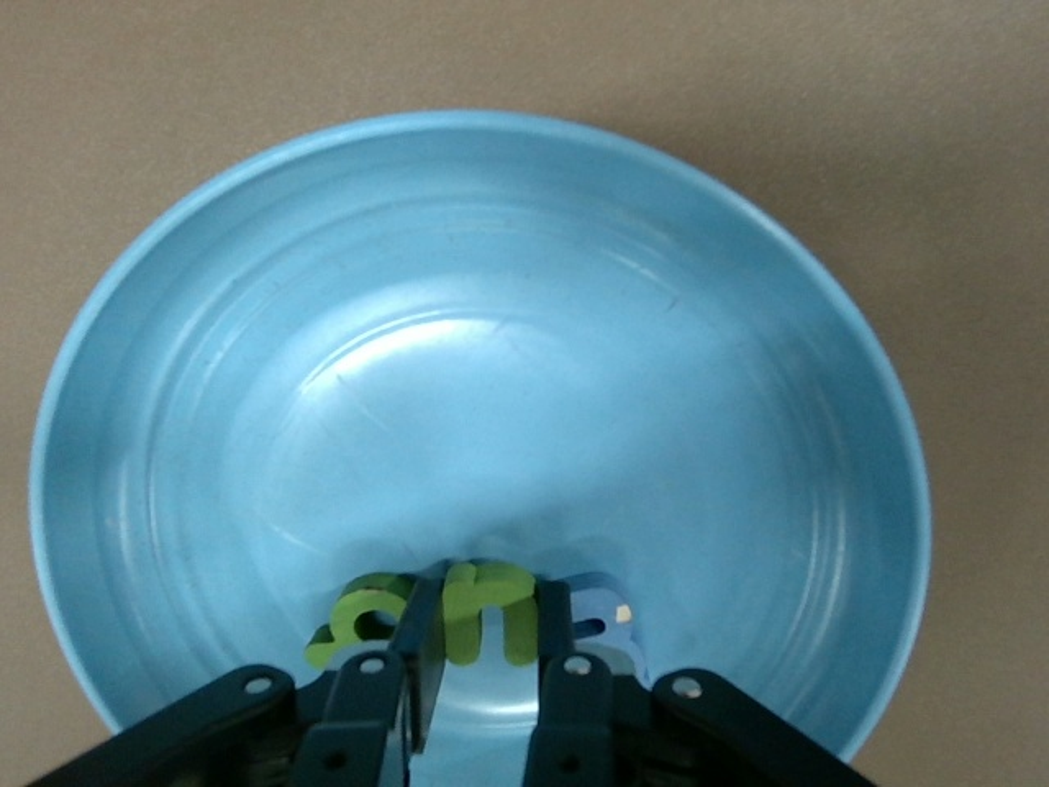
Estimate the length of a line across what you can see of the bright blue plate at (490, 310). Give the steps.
Real size ≈ 18.3 cm
Edges: (39, 410), (920, 446)
Apparent size = √((920 − 39)² + (446 − 410)²) = 882 px
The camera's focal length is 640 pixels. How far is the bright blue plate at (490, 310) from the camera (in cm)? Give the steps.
Distance = focal length × real size / apparent size = 640 × 18.3 / 882 = 13.3 cm
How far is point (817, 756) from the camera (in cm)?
9.3
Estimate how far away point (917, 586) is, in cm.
13.6
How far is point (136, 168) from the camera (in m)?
0.145
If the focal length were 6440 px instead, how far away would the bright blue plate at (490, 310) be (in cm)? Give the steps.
Distance = focal length × real size / apparent size = 6440 × 18.3 / 882 = 133.6 cm
